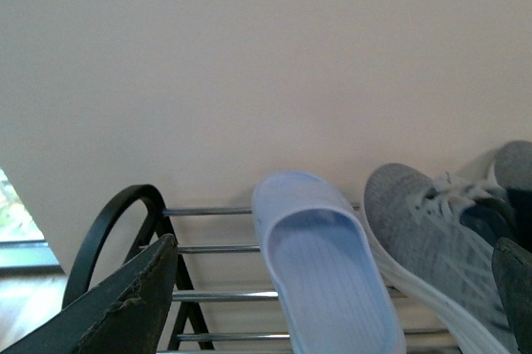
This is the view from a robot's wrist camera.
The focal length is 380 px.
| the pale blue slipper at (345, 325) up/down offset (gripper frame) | 17.7 cm down |
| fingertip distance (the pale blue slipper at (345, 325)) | 20.8 cm |
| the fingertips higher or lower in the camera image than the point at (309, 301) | higher |
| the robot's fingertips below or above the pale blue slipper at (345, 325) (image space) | above |
